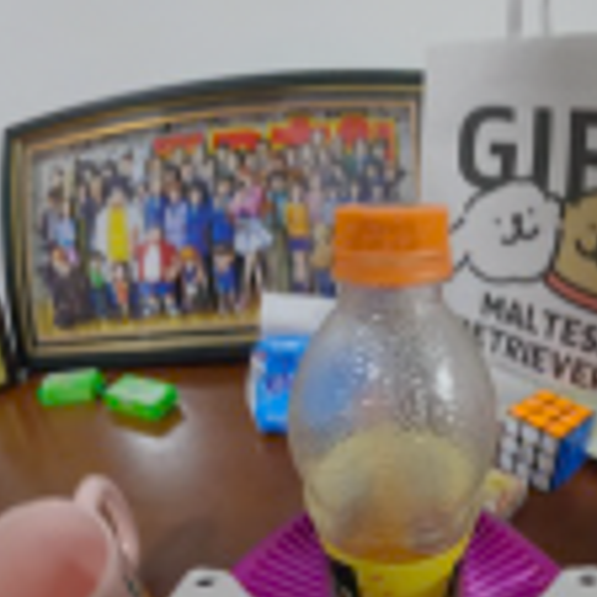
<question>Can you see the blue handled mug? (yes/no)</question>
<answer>no</answer>
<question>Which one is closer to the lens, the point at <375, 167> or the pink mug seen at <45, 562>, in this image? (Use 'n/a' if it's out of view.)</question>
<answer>pink mug seen at <45, 562></answer>
